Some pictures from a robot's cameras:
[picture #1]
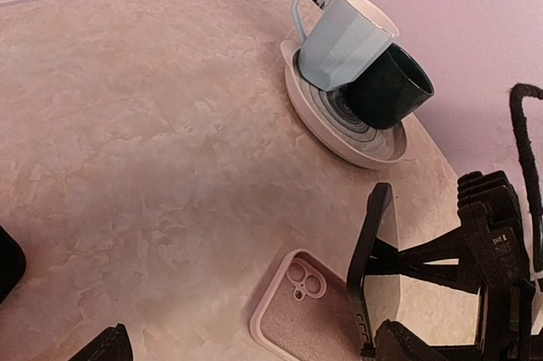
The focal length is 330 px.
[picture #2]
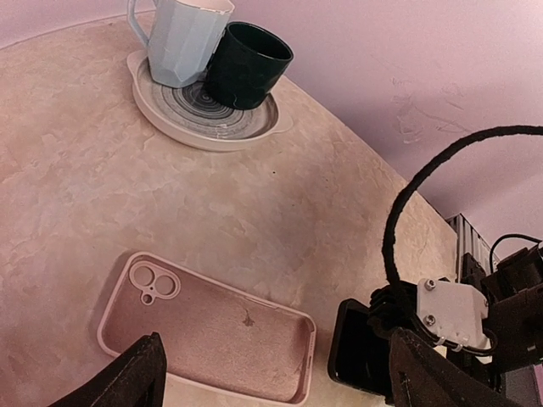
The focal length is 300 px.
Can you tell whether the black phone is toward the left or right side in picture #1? right
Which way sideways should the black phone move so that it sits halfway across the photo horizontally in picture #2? left
